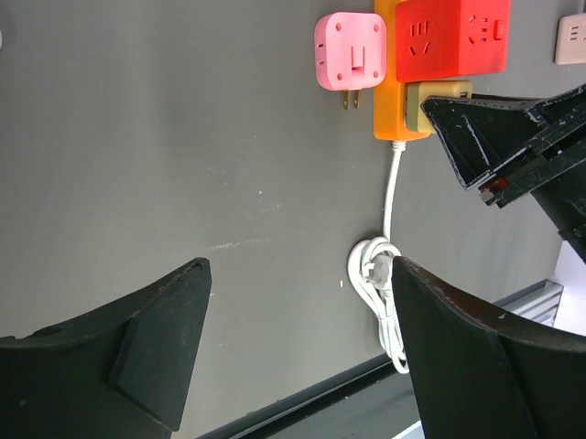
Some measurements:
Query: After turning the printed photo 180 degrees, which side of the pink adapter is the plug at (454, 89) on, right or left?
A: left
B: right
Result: A
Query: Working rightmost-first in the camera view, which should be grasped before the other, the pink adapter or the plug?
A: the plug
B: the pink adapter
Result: A
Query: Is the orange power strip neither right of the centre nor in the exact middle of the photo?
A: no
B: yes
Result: A
